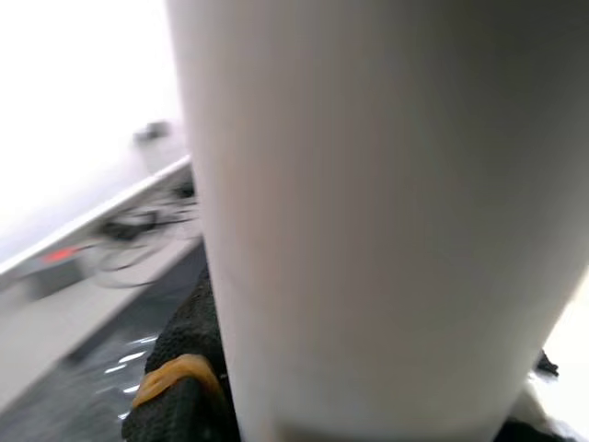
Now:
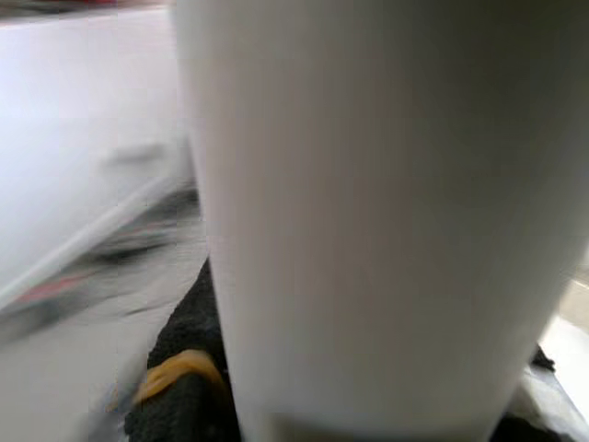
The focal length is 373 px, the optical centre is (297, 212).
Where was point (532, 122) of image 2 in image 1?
out of view
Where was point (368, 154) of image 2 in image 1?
out of view
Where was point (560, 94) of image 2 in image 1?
out of view
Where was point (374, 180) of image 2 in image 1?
out of view
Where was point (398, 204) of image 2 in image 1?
out of view
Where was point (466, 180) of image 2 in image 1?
out of view
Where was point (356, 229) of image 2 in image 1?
out of view
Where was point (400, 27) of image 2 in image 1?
out of view
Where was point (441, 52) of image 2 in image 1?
out of view
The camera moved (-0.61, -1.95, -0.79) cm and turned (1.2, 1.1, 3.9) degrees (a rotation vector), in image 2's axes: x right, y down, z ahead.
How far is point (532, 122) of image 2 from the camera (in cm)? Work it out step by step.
In image 1: out of view, so can't triangulate
Depth by eye ~ 4.0 cm
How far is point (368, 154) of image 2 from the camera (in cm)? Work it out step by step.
In image 1: out of view, so can't triangulate
Depth by eye ~ 4.1 cm
